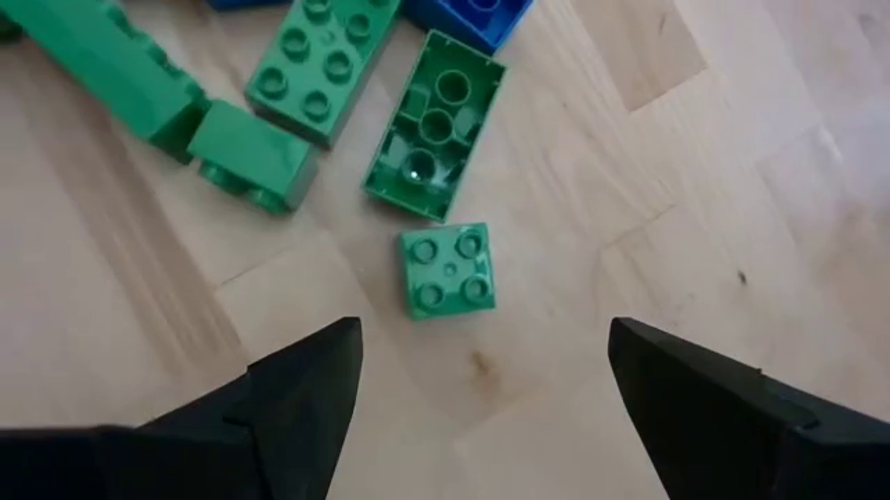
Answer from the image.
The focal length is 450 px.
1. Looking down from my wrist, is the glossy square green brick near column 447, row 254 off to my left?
yes
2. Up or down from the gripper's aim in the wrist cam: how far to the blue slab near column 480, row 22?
A correction of 8 centimeters up.
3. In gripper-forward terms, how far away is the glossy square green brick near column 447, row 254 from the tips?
About 5 centimeters along the axis.
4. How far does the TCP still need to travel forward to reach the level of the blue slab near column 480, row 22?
Approximately 9 centimeters.
